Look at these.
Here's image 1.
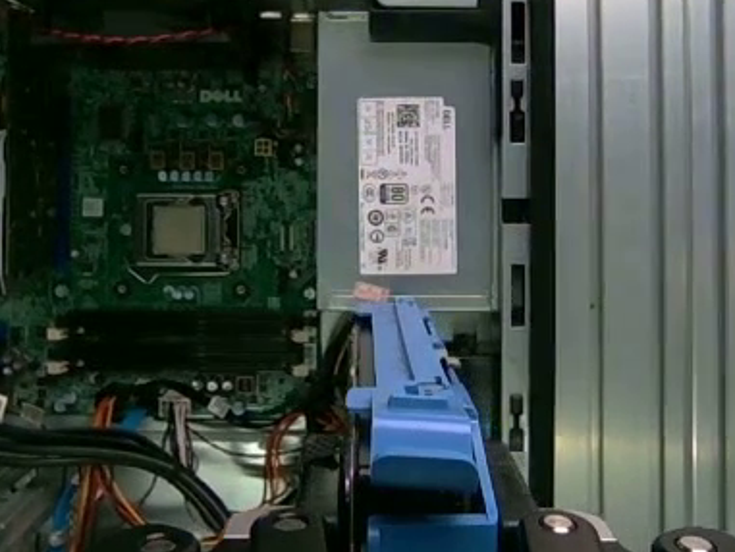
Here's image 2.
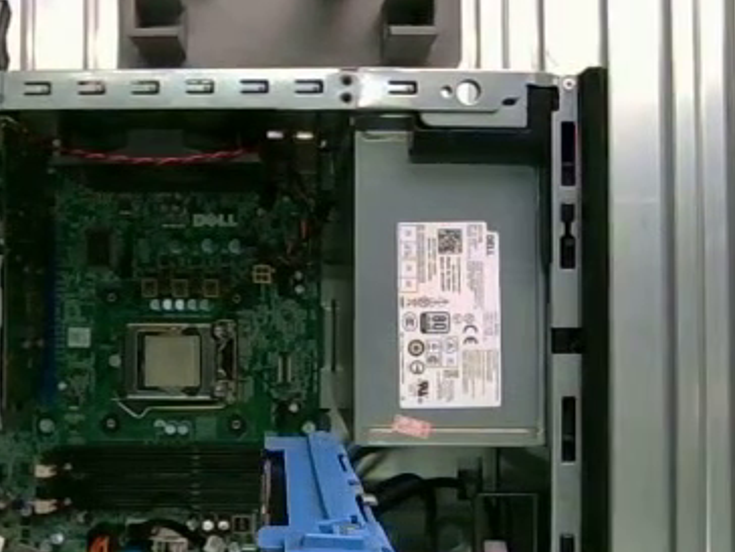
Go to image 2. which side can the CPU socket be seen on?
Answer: left
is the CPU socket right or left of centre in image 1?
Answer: left
